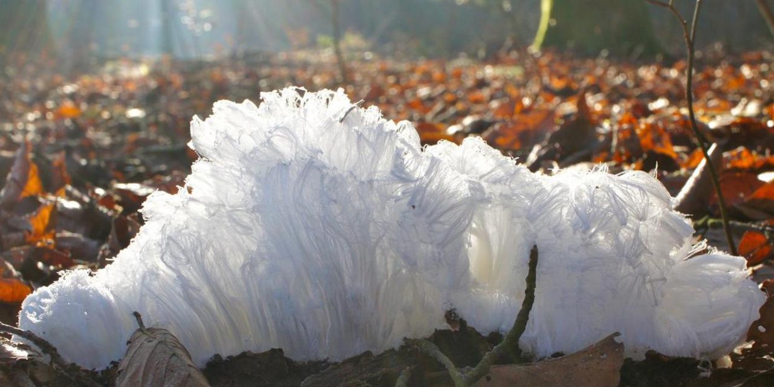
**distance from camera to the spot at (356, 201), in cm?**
about 29 centimeters

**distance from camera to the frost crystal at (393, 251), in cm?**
about 29 centimeters

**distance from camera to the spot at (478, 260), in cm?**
about 30 centimeters

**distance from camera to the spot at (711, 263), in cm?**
about 30 centimeters

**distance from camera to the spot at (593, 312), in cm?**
about 29 centimeters

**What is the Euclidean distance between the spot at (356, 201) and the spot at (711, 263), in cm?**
about 10 centimeters

